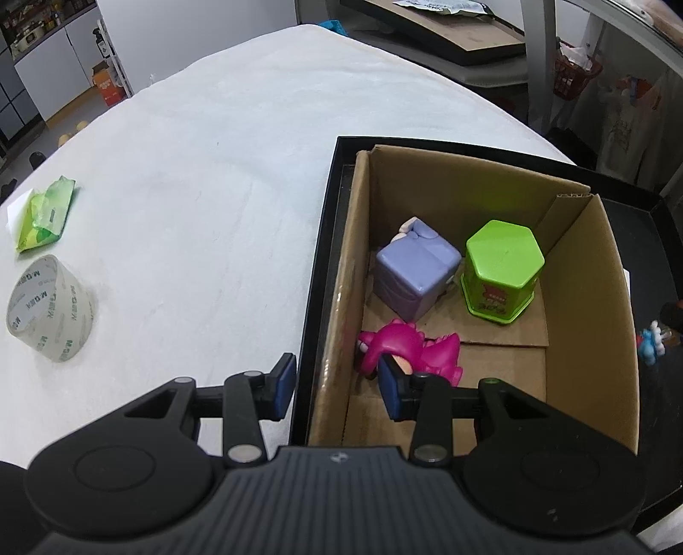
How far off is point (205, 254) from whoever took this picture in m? 0.241 m
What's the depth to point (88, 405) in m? 0.182 m
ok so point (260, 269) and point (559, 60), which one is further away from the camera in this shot point (559, 60)
